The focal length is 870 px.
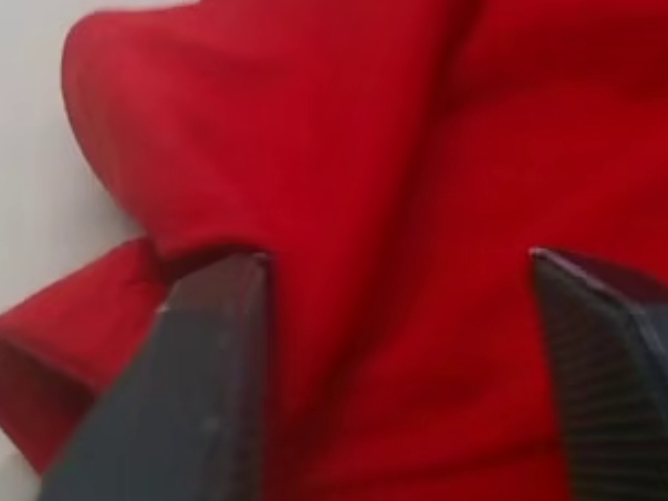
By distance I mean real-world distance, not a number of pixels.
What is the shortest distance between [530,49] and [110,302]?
87 mm

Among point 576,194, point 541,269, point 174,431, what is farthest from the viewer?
point 576,194

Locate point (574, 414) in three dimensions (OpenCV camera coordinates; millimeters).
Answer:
(23, 16, 85)

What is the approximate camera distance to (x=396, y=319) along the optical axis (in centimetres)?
11.5

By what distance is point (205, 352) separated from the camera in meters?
0.07

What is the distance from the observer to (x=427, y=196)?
13.2cm

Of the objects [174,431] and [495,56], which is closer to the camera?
[174,431]

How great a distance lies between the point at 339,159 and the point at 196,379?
0.195ft

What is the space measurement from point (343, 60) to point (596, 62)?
44 mm

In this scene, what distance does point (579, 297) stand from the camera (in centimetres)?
8.4

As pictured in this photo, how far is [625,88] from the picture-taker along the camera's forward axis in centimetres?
14.4

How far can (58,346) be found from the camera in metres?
0.10

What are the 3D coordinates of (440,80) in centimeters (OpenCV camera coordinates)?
(1.8, -2.9, 14.6)

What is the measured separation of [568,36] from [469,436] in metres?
0.08

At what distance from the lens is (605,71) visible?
0.480ft

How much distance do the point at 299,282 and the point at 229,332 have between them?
1.32 inches

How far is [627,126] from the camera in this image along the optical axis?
5.51 inches

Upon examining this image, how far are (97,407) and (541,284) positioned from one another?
47 mm

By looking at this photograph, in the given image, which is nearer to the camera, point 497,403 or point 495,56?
point 497,403

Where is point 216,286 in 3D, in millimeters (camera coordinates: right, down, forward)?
(-11, 3, 83)

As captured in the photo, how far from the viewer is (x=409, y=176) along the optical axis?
0.422 ft

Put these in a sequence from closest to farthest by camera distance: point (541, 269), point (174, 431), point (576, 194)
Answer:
point (174, 431) < point (541, 269) < point (576, 194)
